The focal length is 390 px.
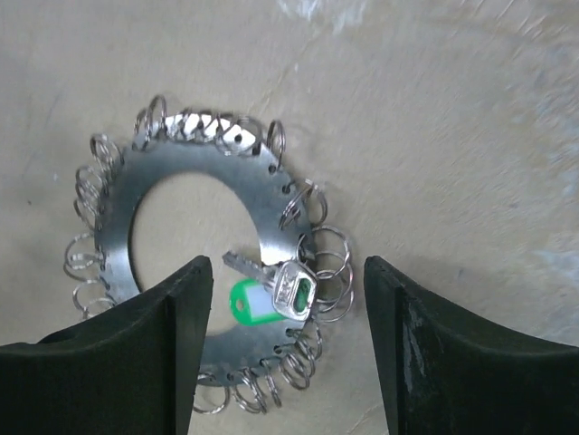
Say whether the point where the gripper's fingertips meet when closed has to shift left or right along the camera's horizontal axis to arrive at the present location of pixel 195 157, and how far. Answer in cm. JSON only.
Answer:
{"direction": "left", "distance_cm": 4.7}

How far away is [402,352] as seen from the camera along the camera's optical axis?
10.1 centimetres

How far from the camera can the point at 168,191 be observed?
0.210 metres

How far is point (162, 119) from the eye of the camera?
0.208m

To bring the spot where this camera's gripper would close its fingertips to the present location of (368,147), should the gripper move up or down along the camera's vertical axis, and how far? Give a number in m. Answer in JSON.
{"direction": "up", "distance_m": 0.047}

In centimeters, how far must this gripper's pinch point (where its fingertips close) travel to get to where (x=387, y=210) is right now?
4.8

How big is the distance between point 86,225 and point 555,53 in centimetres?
24.6

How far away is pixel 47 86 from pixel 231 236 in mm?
157

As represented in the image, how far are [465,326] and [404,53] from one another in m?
0.116

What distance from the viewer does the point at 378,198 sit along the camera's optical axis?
165 millimetres

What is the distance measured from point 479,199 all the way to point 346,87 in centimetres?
7.0

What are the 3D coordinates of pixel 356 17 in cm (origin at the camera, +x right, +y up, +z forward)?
(2.8, 8.2, 16.3)

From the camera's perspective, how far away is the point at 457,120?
150 millimetres

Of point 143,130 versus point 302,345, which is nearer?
point 302,345

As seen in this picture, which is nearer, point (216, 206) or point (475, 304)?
point (475, 304)

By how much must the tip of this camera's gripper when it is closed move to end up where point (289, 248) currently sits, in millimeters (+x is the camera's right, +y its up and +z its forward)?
(0, 3, 34)

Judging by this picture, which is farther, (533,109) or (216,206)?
(216,206)

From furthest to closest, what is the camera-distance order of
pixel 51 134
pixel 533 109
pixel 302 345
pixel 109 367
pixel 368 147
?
1. pixel 51 134
2. pixel 302 345
3. pixel 368 147
4. pixel 533 109
5. pixel 109 367

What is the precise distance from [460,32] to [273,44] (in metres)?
0.079

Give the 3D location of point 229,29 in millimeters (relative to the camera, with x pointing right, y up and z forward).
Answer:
(-29, 89, 187)

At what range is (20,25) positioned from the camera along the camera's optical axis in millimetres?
248

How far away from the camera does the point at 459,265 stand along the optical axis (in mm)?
154

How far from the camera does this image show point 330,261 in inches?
6.92

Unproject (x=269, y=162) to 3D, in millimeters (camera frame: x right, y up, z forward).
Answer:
(-9, 25, 184)

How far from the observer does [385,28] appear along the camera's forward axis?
0.519 ft

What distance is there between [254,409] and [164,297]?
0.418ft

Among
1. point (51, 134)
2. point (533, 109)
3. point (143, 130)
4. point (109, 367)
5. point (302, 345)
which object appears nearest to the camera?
point (109, 367)
